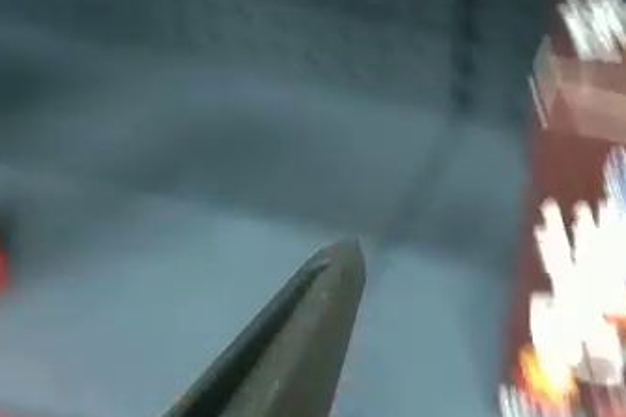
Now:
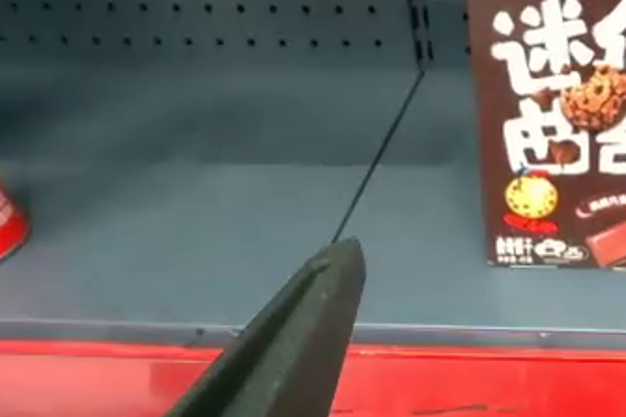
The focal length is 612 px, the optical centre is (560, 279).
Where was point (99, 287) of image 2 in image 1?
[67, 364]
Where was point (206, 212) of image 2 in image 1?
[199, 276]
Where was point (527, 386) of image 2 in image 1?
out of view
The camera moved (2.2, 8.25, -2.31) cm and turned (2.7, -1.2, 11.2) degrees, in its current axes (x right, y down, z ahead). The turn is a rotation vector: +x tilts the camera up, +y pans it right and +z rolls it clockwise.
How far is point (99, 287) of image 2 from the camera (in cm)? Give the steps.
Match in image 1: (67, 364)
Lens distortion: small
With the camera's turn undone = (67, 364) rotated by (-2.7, 1.2, -11.2) degrees = (111, 485)
Disparity in y = 485 - 287 = 198 px
Pixels from centre = 485 - 279 = 206 px
Depth = (focal length × move down - pixels from centre × move ahead) / disparity = (612 × 8.25 - 206 × (-2.31)) / 198 = (5049 - (-475.86)) / 198 = 5524.86 / 198 = 27.9 cm
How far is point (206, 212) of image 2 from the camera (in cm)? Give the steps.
Match in image 1: (199, 276)
Lens distortion: small
With the camera's turn undone = (199, 276) rotated by (-2.7, 1.2, -11.2) degrees = (224, 373)
Disparity in y = 373 - 212 = 161 px
Pixels from centre = 373 - 279 = 94 px
Depth = (focal length × move down - pixels from centre × move ahead) / disparity = (612 × 8.25 - 94 × (-2.31)) / 161 = (5049 - (-217.14)) / 161 = 5266.14 / 161 = 32.7 cm
